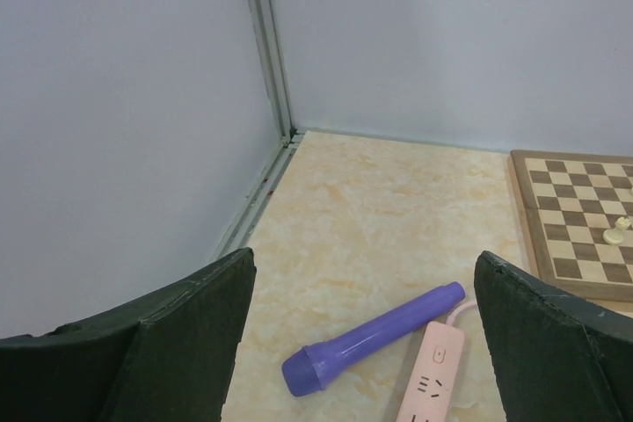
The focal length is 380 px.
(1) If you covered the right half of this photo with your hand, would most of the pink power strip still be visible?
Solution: no
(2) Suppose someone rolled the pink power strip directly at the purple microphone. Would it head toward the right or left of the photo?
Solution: left
